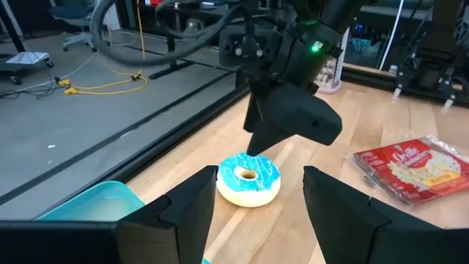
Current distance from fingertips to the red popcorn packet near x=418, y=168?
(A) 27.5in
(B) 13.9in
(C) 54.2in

B

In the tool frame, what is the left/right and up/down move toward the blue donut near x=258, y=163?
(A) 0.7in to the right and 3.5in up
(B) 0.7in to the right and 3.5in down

B

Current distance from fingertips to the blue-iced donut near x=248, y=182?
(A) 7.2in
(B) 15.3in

A

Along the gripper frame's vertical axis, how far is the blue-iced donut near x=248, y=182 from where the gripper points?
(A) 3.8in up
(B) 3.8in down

B

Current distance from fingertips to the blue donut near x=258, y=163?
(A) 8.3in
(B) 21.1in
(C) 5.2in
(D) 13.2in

A

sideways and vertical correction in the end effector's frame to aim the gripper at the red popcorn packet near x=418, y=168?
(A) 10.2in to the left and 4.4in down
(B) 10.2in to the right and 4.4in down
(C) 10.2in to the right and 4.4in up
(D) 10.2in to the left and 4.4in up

B

